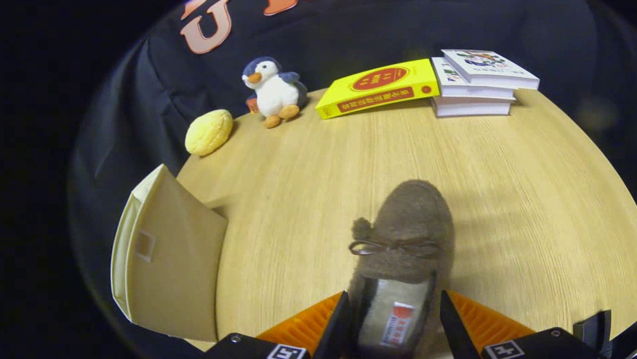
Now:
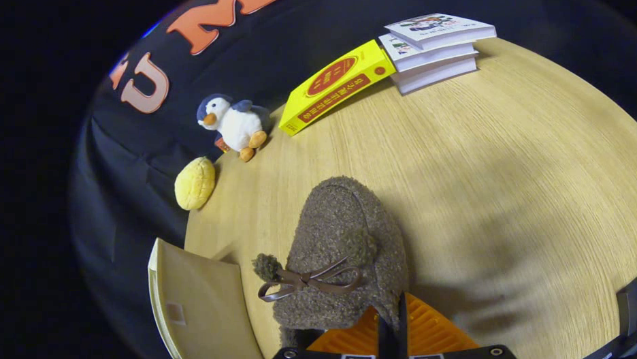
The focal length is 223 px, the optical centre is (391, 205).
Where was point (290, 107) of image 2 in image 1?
[332, 94]
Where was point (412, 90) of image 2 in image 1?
[446, 115]
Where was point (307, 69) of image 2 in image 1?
[356, 64]
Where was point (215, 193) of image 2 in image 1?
[225, 146]
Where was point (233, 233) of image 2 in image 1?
[233, 188]
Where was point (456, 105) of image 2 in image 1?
[482, 140]
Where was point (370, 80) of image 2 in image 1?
[414, 94]
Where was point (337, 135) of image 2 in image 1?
[368, 133]
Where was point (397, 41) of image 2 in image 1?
[449, 68]
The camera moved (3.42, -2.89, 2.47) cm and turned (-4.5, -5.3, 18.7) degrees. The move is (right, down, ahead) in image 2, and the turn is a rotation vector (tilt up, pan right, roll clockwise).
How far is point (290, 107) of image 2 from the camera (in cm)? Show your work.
In image 1: (332, 94)
Lens distortion: too large to triangulate
Depth ≈ 41.0 cm
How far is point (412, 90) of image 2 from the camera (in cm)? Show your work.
In image 1: (446, 115)
Lens distortion: too large to triangulate
Depth ≈ 33.4 cm
